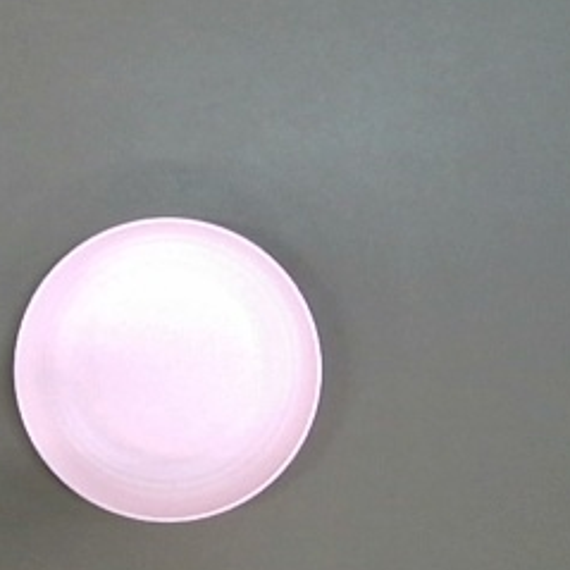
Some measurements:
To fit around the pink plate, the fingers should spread 19.7 cm.
